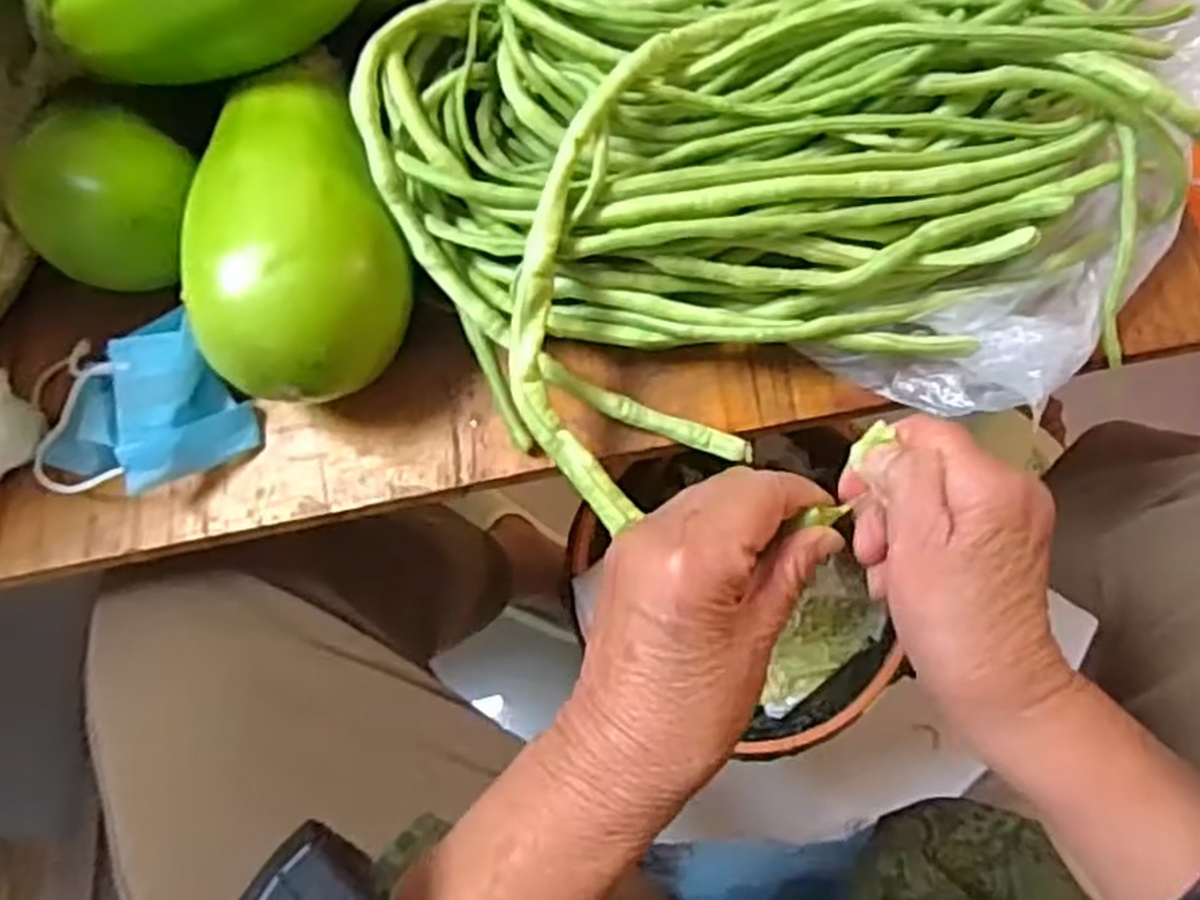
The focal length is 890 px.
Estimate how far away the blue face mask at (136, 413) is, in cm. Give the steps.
Endpoints: (37, 479), (227, 384)
Actual span ≈ 9.7 cm
Apparent span = √((227 - 37)² + (479 - 384)²) = 212 px
Depth = focal length · actual span / apparent span = 890 · 9.7 / 212 = 40.7 cm
